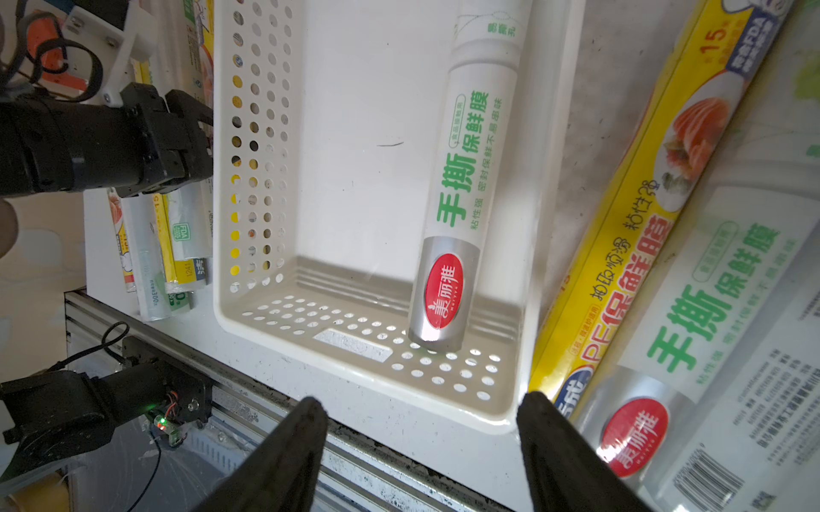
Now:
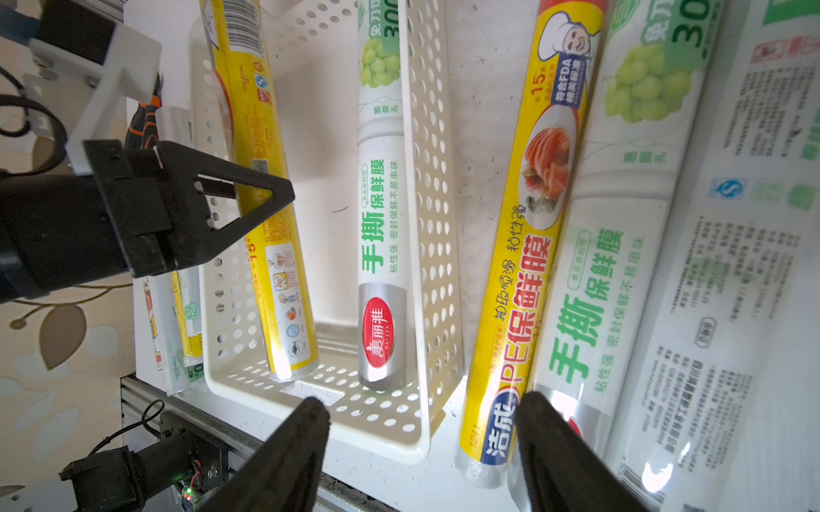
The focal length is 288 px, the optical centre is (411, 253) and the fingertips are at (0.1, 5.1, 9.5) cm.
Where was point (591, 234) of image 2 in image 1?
[739, 227]
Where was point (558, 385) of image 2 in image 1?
[654, 372]
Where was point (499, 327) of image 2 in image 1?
[594, 307]
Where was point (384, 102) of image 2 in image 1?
[502, 20]
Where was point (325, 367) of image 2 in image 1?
[355, 316]
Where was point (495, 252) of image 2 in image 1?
[603, 227]
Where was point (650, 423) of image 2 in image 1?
[745, 418]
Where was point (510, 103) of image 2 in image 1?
[637, 58]
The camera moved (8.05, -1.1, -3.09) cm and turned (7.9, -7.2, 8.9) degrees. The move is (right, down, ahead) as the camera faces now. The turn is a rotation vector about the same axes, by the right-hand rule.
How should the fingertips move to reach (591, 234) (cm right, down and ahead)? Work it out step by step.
In image 1: (739, 227)
Lens distortion: small
Without the rotation = (739, 227) rotated by (-7.9, 7.2, -8.9) degrees = (823, 204)
Parallax in x = 823 - 591 = 232 px
Pixels from centre = 823 - 411 = 412 px
Depth = (focal length * move right - pixels from centre * move ahead) / parallax = (288 * 8.05 - 412 * (-3.09)) / 232 = (2318.4 - (-1273.08)) / 232 = 3591.48 / 232 = 15.5 cm
Right of the camera = (x - centre x) * depth / focal length = (591 - 411) * 15.5 / 288 = 9.7 cm
Down from the camera = (y - centre y) * depth / focal length = (234 - 253) * 15.5 / 288 = -1.0 cm
Offset = (right, down, depth) - fingertips = (9.7, -1.0, 15.5) - (0.1, 5.1, 9.5) = (9.6, -6.1, 6.0) cm
Between the fingers? no
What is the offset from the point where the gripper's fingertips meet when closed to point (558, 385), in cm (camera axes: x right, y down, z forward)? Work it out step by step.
In image 1: (654, 372)
Lens distortion: small
Without the rotation = (654, 372) rotated by (-7.9, 7.2, -8.9) degrees = (767, 390)
Parallax in x = 767 - 558 = 209 px
Pixels from centre = 767 - 411 = 356 px
Depth = (focal length * move right - pixels from centre * move ahead) / parallax = (288 * 8.05 - 356 * (-3.09)) / 209 = (2318.4 - (-1100.04)) / 209 = 3418.44 / 209 = 16.4 cm
Right of the camera ≈ 8.4 cm
Down from the camera ≈ 7.1 cm
Offset = (right, down, depth) - fingertips = (8.4, 7.1, 16.4) - (0.1, 5.1, 9.5) = (8.3, 2.0, 6.9) cm
Between the fingers? no
